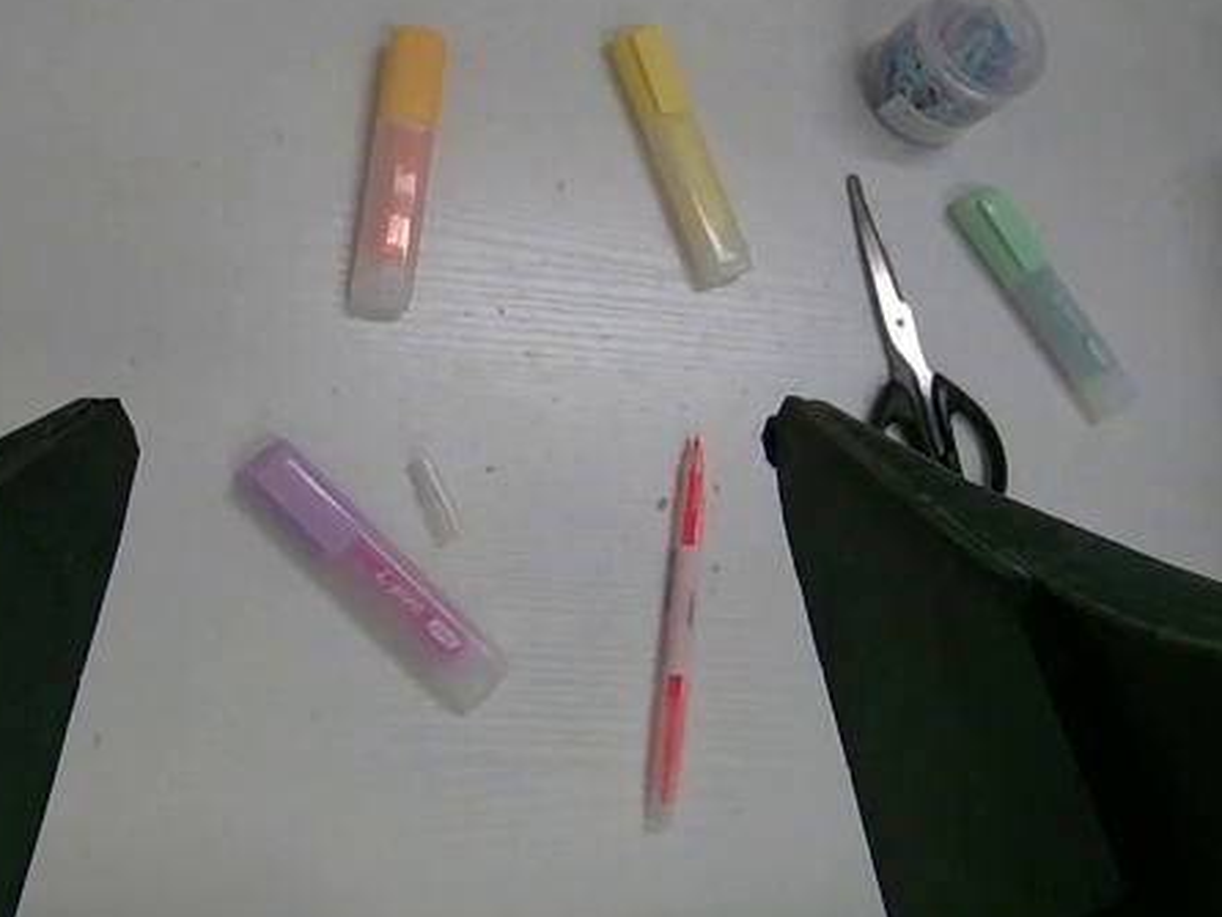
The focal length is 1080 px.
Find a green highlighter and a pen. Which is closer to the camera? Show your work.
Green highlighter: at (989, 218), depth ≈ 48.2 cm
Pen: at (690, 506), depth ≈ 42.2 cm
Depths: 42.2 < 48.2
Closer: pen
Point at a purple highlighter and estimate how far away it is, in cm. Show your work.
Location: (451, 657)
Edge pixels: (253, 457), (488, 692)
Span in pixels = √((488 - 253)² + (692 - 457)²) = 332 px
Real span ≈ 11.8 cm
Distance from the camera = focal length · real span / span in pixels = 1080 · 11.8 / 332 = 38.4 cm
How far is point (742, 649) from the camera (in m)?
0.41
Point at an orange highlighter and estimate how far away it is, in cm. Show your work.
Location: (410, 94)
Edge pixels: (376, 316), (419, 29)
Span in pixels = √((419 - 376)² + (316 - 29)²) = 290 px
Real span ≈ 11.8 cm
Distance from the camera = focal length · real span / span in pixels = 1080 · 11.8 / 290 = 43.9 cm
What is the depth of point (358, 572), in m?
0.37
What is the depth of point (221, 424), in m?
0.39
